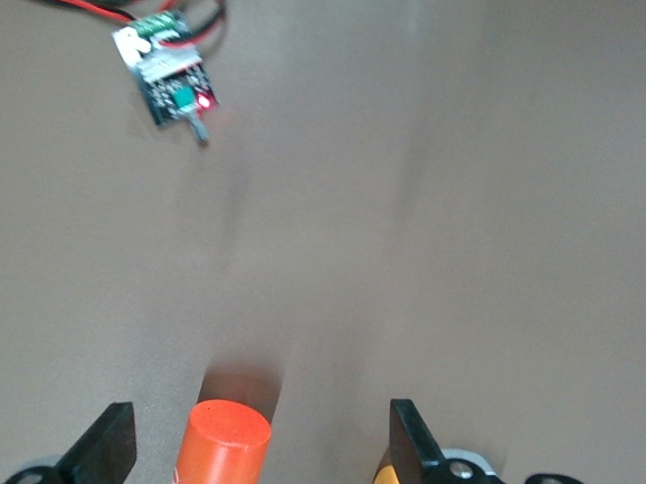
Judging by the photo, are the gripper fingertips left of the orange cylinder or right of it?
right
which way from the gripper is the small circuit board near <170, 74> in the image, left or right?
left
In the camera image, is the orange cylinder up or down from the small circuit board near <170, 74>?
down
